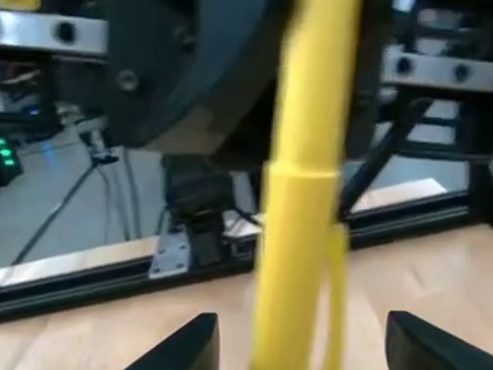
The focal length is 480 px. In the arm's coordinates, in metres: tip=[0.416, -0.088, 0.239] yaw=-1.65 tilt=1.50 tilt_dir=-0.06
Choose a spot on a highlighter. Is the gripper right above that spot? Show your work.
Highlighter: at (303, 225)
Spot straight below the gripper: (299, 328)
Offset right in the picture ≈ 0.005 m
Offset up in the picture ≈ -0.021 m (measured parallel to the ground, though from here the point appears above the landing spot)
Picture right, in the arm's axes = (cos(yaw), sin(yaw)) = (cos(-1.65), sin(-1.65)) = (-0.079, -0.997)
Picture up, in the arm's axes = (-sin(yaw), cos(yaw)) = (0.997, -0.079)
Move = offset right × picture right + offset up × picture up = 0.005 × (-0.079, -0.997) + (-0.021) × (0.997, -0.079) = (-0.021, -0.003) m
New position = tip + move = (0.416, -0.088) + (-0.021, -0.003) = (0.395, -0.091) m
Length of the move = √((-0.021)² + (-0.003)²) = 0.021 m
Lined up (within 0.02 m)? 0.021 ≥ 0.02, so no
